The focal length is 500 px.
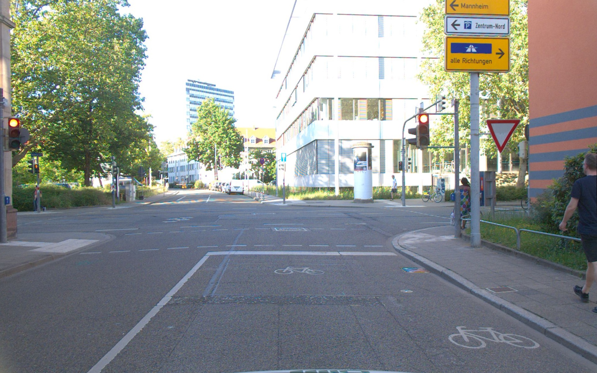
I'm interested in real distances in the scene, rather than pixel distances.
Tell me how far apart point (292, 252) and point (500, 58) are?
6.22 m

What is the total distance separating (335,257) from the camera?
1070 centimetres

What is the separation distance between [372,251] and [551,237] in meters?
3.74

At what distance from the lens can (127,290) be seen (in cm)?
758

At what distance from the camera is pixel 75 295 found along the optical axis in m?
7.48

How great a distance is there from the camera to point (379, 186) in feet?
138

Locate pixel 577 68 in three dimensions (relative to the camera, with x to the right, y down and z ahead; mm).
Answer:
(8124, -3236, 14878)

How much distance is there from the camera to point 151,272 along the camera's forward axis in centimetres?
908

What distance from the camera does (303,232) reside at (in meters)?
15.6

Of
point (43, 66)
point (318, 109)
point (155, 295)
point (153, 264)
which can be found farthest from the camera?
point (318, 109)

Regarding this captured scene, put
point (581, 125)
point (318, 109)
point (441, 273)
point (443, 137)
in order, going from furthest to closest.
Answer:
point (318, 109) > point (443, 137) > point (581, 125) > point (441, 273)

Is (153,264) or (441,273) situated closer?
(441,273)

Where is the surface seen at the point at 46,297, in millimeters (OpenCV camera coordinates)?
(-3779, 1589, 7382)

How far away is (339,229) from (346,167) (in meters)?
31.2

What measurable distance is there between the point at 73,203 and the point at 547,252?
32.1 m

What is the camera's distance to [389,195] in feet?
134

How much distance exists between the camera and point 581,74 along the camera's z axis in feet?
48.4

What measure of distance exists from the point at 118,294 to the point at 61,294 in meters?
1.07

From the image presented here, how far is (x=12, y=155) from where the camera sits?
47.8 ft

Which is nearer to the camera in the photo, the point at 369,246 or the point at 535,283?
the point at 535,283

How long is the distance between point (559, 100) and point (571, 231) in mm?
11181

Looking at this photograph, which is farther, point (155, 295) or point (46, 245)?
point (46, 245)

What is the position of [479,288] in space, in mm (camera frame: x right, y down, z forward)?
(2647, 1505, 7524)
